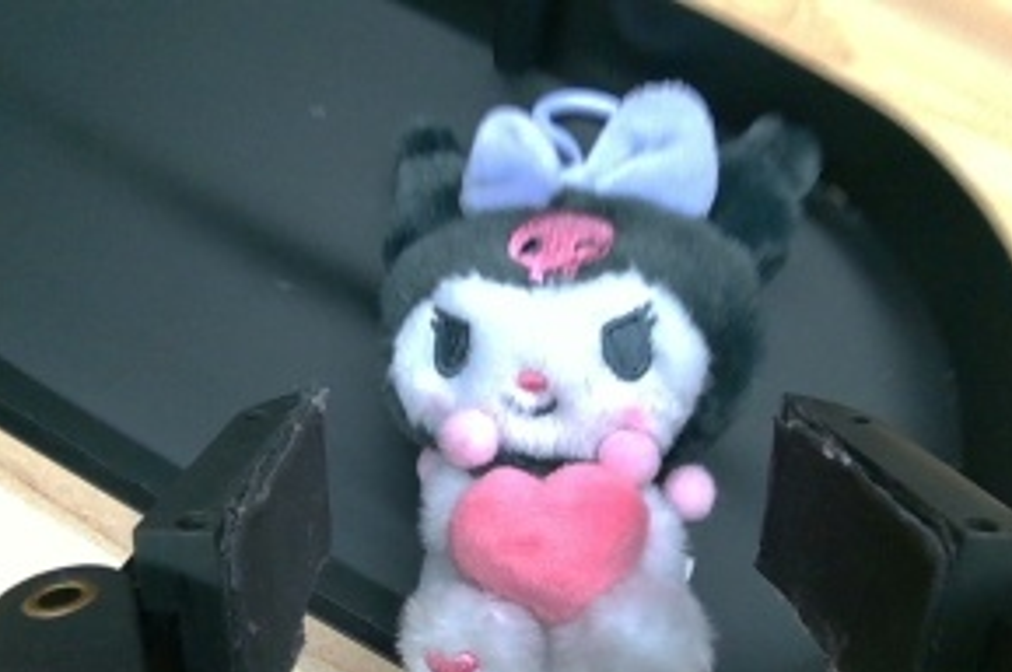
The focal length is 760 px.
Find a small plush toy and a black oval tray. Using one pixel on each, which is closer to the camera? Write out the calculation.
Small plush toy: at (583, 264), depth ~ 13.1 cm
Black oval tray: at (68, 197), depth ~ 18.4 cm
Compare the depths: 13.1 < 18.4
Closer: small plush toy
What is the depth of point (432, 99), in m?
0.195
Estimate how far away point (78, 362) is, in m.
0.174
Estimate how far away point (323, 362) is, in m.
0.176
